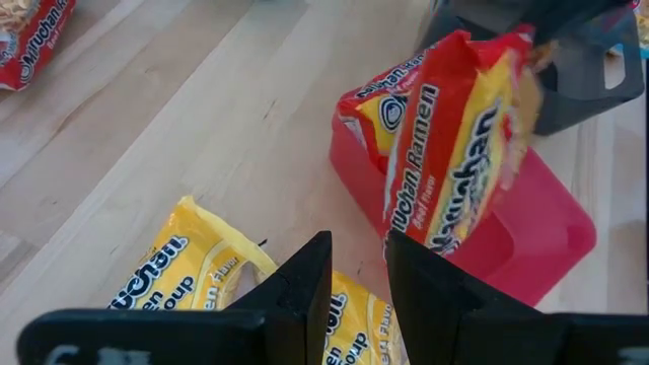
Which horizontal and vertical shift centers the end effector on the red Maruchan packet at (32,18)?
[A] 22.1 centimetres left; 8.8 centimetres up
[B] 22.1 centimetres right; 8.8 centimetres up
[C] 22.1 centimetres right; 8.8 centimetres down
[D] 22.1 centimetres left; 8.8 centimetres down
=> [A]
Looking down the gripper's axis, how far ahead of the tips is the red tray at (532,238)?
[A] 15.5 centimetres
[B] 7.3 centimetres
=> [A]
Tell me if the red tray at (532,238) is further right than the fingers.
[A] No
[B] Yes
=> [B]
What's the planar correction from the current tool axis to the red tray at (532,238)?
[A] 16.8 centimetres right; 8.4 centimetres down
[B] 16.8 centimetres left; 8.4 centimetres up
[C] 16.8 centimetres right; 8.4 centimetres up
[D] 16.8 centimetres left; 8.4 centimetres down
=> [A]
